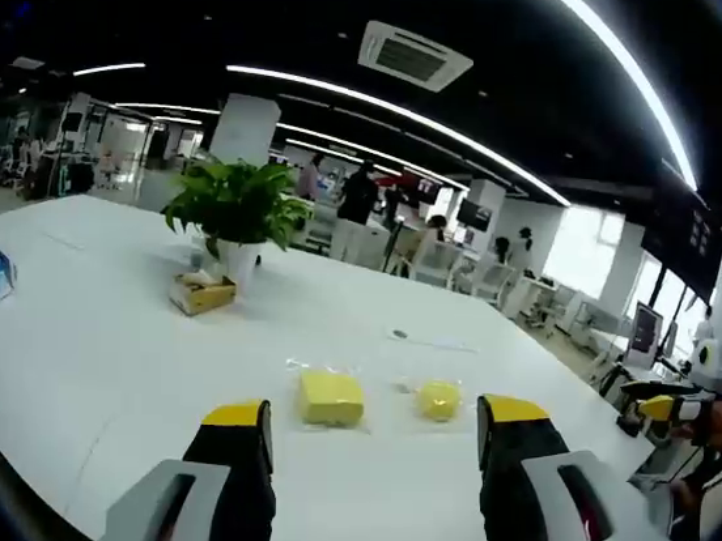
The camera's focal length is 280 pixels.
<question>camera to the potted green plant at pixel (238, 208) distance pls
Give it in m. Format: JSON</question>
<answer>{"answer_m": 0.55}</answer>
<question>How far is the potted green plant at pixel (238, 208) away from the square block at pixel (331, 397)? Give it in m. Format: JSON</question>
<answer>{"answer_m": 0.43}</answer>
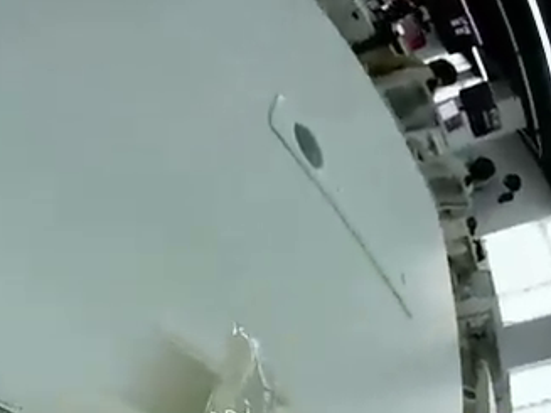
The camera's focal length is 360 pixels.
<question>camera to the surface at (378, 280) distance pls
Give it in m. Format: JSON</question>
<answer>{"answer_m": 0.34}</answer>
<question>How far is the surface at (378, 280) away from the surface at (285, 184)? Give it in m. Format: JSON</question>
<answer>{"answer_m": 0.16}</answer>
